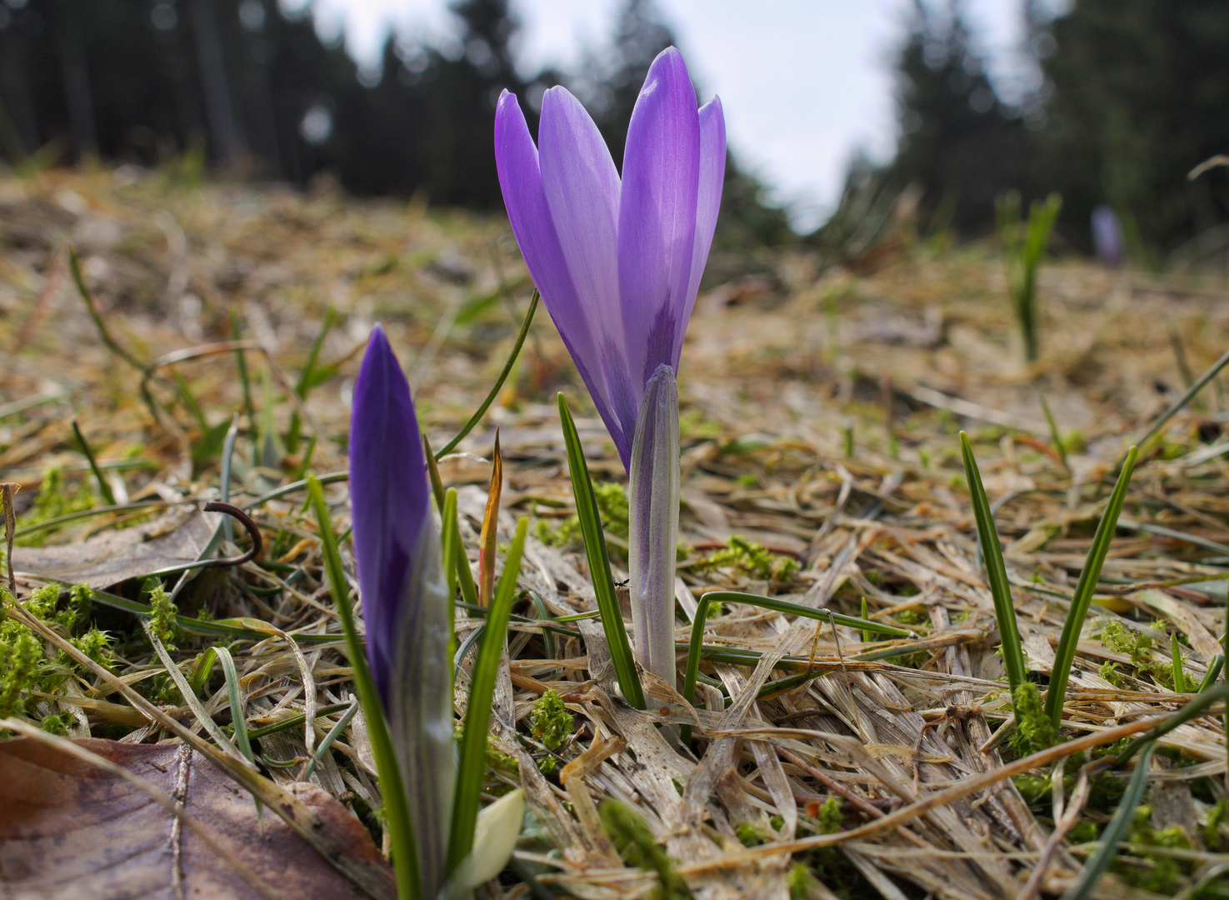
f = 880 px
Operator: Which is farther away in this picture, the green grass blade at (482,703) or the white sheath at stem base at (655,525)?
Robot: I think the white sheath at stem base.
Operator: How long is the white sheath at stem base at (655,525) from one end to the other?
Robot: around 4.2 centimeters
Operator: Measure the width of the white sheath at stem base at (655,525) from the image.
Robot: My estimate is 0.7 centimeters.
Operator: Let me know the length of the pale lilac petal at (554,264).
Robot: Looks like 4.8 centimeters.
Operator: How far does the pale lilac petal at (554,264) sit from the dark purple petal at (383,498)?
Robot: About 3.7 centimeters, straight-line.
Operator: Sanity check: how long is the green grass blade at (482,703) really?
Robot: around 4.0 centimeters
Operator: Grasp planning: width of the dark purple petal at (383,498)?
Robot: 0.8 centimeters
